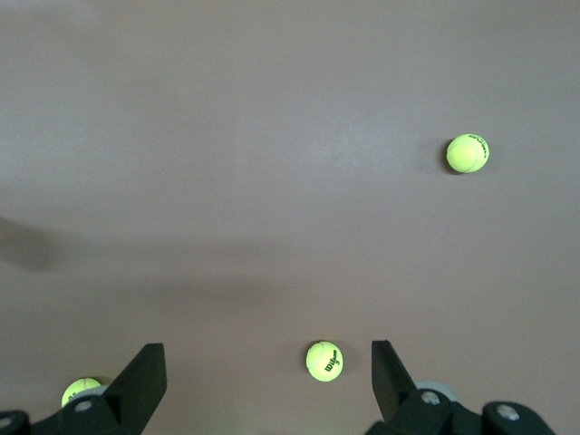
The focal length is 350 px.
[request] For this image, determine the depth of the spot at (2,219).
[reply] Roughly 658 millimeters
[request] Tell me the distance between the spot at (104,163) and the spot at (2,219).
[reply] Roughly 227 millimeters
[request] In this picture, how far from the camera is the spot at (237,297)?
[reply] Roughly 670 millimeters
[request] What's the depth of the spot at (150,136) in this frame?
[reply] Roughly 640 millimeters
